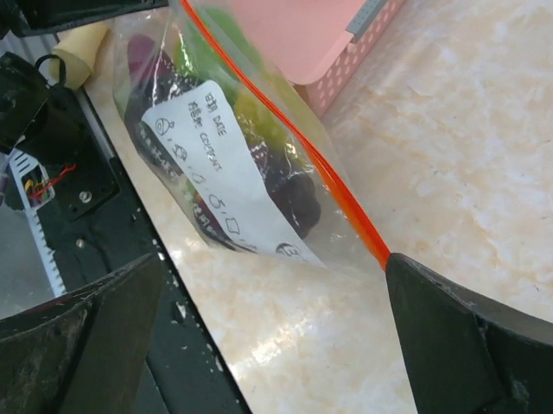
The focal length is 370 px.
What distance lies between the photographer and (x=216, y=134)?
8.42 inches

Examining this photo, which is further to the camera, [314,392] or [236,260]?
[236,260]

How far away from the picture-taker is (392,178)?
0.36 metres

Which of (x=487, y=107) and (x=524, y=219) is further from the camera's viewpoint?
(x=487, y=107)

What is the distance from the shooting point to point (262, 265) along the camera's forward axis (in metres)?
0.36

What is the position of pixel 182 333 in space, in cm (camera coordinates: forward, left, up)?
(36.3, 9.1, -12.3)

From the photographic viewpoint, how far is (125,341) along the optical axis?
0.11 m

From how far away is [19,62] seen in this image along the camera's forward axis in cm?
35.4

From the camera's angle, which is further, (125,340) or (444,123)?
(444,123)

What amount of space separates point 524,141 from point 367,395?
0.880 ft

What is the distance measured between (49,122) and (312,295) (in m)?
0.33

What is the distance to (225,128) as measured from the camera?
0.21 m

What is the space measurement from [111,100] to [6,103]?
14.7 centimetres

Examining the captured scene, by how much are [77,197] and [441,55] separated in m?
0.43

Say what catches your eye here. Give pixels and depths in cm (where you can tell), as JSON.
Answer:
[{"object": "zipper", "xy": [340, 191]}, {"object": "label", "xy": [221, 165], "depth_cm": 21.7}]

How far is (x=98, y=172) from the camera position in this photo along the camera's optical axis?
43.7cm

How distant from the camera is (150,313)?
0.435ft

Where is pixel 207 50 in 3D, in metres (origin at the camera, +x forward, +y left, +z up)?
(0.216, 0.039, 0.090)
